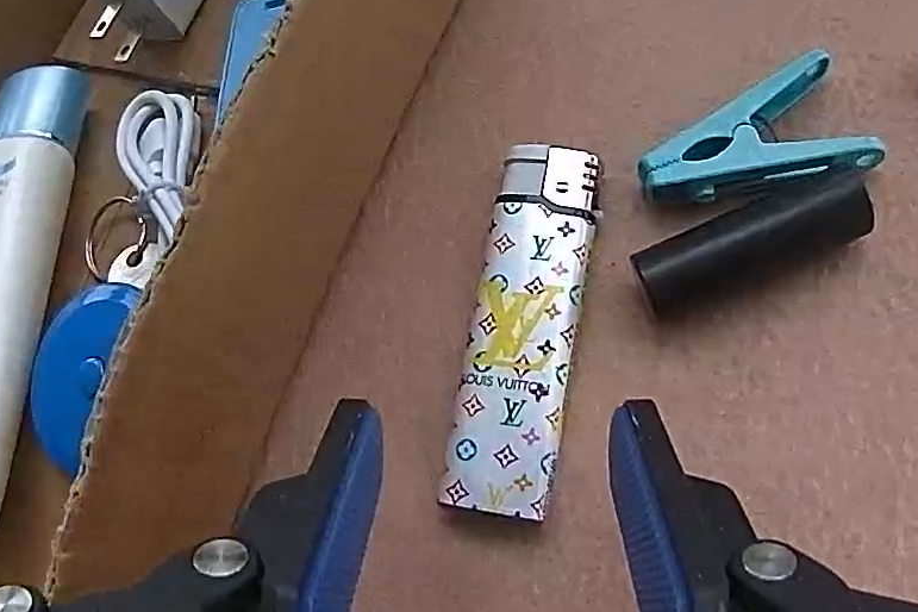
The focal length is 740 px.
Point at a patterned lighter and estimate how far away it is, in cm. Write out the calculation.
Location: (520, 333)
Edges: (490, 515), (563, 146)
Span in pixels = √((563 - 490)² + (515 - 146)²) = 376 px
Actual span ≈ 8.0 cm
Distance = focal length × actual span / span in pixels = 740 × 8.0 / 376 = 15.7 cm
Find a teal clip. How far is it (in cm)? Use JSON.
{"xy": [753, 131], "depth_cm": 15.2}
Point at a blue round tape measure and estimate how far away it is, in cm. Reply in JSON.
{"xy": [80, 369], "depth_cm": 15.6}
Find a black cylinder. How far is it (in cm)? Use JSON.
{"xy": [753, 244], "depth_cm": 14.1}
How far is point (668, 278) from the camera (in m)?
0.14
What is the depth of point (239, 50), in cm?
19.5
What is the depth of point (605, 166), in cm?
16.9
